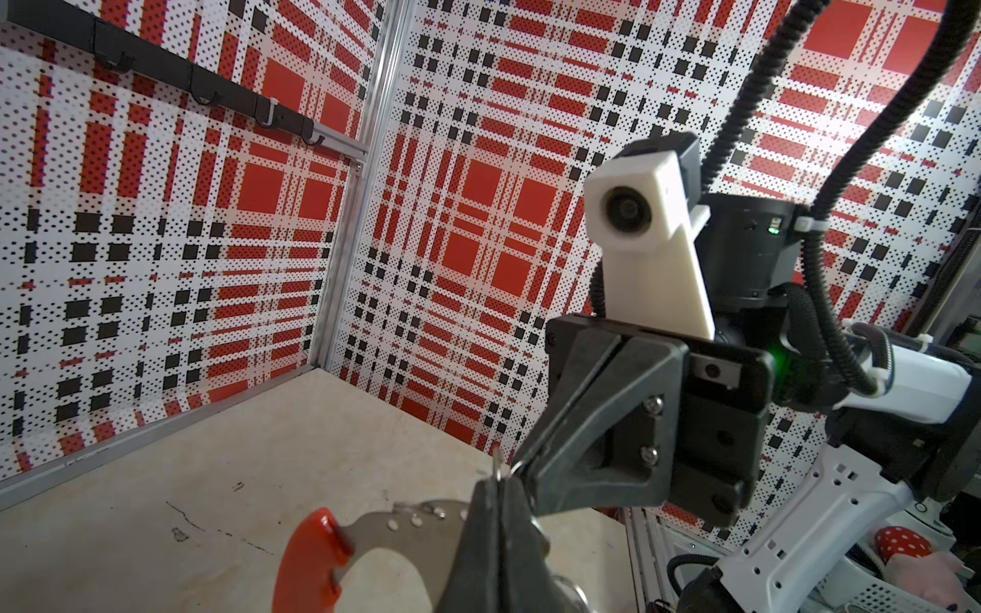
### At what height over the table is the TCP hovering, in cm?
35.6 cm.

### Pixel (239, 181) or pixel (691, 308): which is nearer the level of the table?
Pixel (239, 181).

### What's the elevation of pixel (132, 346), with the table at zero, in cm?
10.2 cm.

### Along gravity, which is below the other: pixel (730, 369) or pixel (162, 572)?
Pixel (162, 572).

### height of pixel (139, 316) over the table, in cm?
14.6 cm.

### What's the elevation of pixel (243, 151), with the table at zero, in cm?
38.3 cm.

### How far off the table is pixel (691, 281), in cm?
42.6 cm.

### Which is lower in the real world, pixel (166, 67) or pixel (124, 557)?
Pixel (124, 557).

